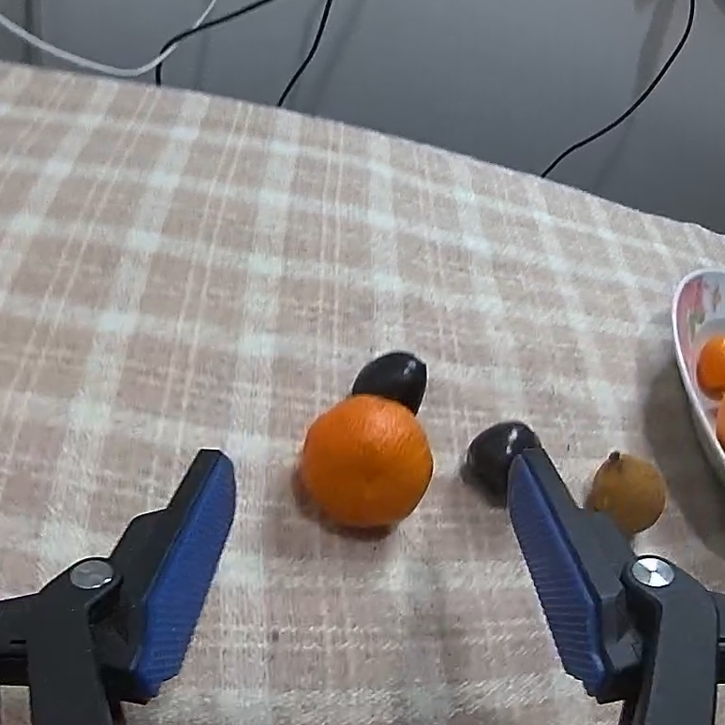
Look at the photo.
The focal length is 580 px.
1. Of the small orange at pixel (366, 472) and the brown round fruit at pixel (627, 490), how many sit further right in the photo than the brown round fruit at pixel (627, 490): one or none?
none
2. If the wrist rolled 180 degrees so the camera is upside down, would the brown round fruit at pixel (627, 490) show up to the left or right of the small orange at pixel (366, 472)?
left
